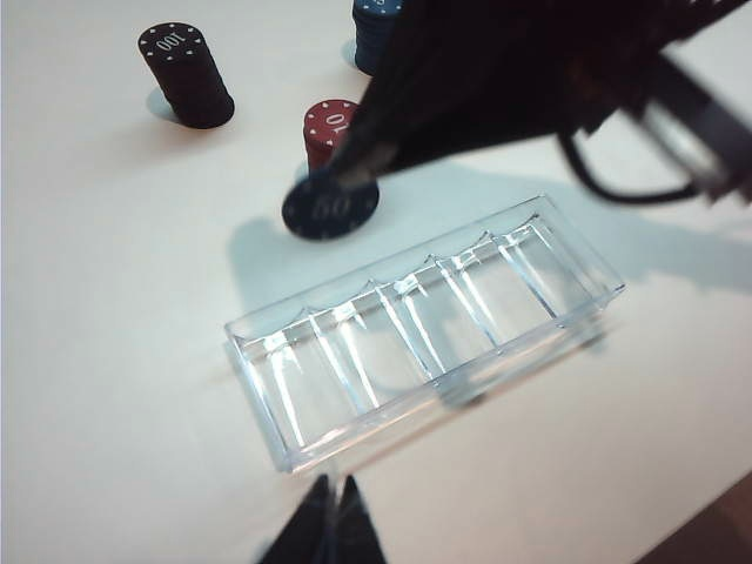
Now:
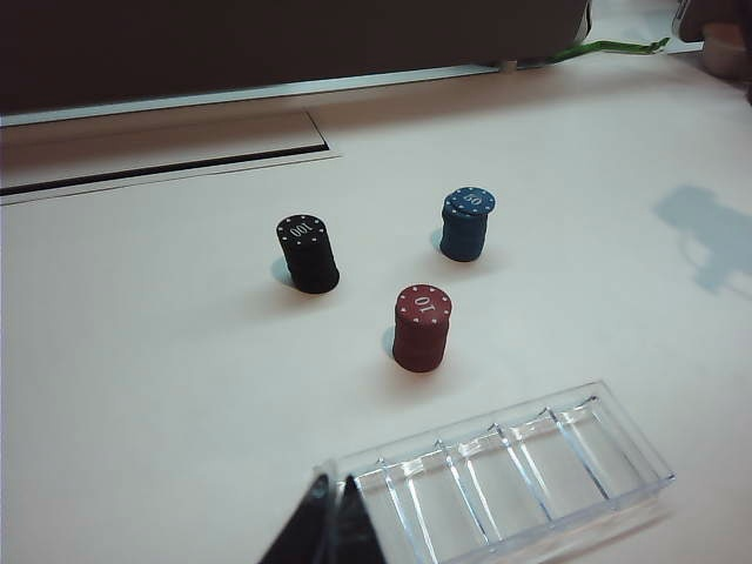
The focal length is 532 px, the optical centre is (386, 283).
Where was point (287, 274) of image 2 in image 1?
[166, 107]
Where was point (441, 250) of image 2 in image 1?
[356, 65]
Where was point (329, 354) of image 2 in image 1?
[233, 198]
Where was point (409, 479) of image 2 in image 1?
[341, 325]
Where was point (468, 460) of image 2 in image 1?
[405, 296]
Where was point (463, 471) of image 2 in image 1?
[400, 309]
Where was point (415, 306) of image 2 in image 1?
[326, 125]
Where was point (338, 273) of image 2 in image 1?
[232, 100]
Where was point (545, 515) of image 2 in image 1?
[490, 342]
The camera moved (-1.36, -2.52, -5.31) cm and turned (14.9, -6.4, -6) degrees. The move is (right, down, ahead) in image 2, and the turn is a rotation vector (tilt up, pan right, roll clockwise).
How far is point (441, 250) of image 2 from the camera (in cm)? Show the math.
Match in image 1: (356, 65)
Lens distortion: small
With the camera's turn undone = (356, 65) rotated by (-14.9, 6.4, 6) degrees = (430, 215)
Disparity in y = 215 - 250 = -35 px
Pixels from centre = 215 - 283 = -68 px
Depth = (focal length * move down - pixels from centre * move ahead) / disparity = (532 * (-2.52) - (-68) * (-5.31)) / (-35) = (-1340.64 - 361.08) / (-35) = -1701.72 / (-35) = 48.6 cm
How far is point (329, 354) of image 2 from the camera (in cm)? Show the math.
Match in image 1: (233, 198)
Lens distortion: small
With the camera's turn undone = (233, 198) rotated by (-14.9, 6.4, 6) degrees = (299, 326)
Disparity in x = 299 - 329 = -30 px
Pixels from centre = 299 - 386 = -87 px
Depth = (focal length * move right - pixels from centre * move ahead) / disparity = (532 * (-1.36) - (-87) * (-5.31)) / (-30) = (-723.52 - 461.97) / (-30) = -1185.49 / (-30) = 39.5 cm
